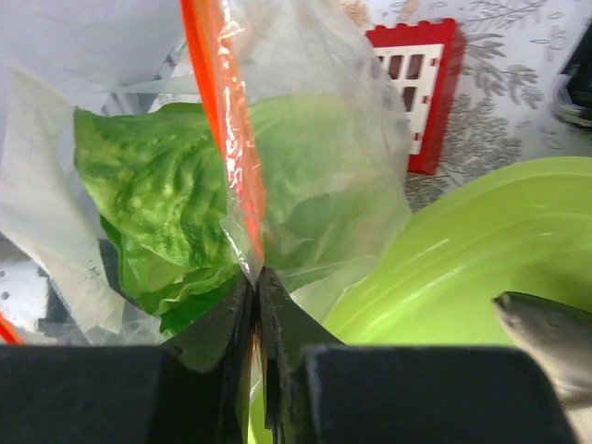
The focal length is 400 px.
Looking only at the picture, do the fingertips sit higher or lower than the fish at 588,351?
Higher.
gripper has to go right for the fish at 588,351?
Yes.
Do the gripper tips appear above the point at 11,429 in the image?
Yes.
